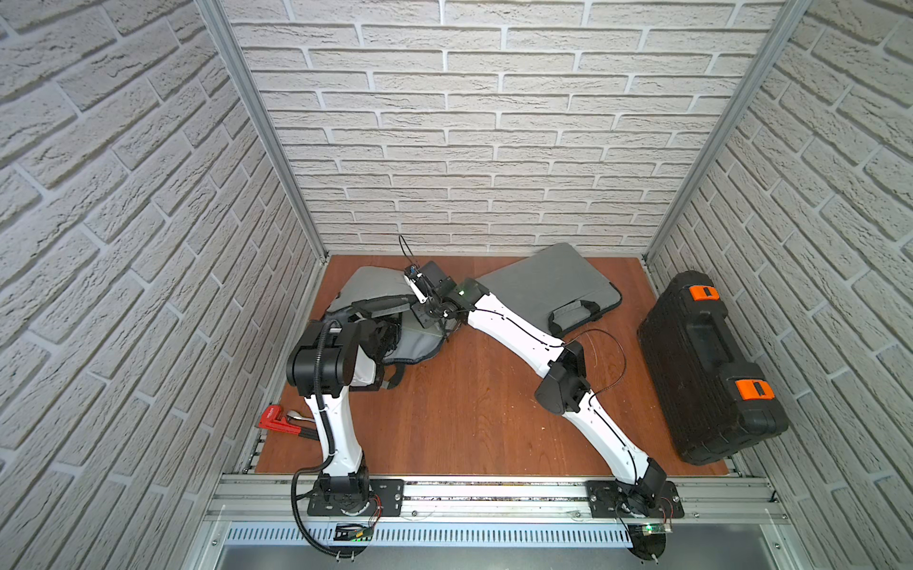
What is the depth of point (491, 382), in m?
0.929
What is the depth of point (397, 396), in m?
0.903
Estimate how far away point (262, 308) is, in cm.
91.9
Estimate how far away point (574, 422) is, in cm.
64.4
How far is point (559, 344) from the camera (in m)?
0.611
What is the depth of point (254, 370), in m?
0.890
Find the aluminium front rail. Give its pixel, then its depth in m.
(239, 497), 0.768 m
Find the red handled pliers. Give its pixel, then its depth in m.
(272, 417), 0.851 m
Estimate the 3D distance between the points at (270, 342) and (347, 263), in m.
0.368
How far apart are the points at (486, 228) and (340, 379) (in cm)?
77.8
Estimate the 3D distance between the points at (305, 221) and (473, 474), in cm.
90.9
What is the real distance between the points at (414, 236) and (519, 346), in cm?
72.2
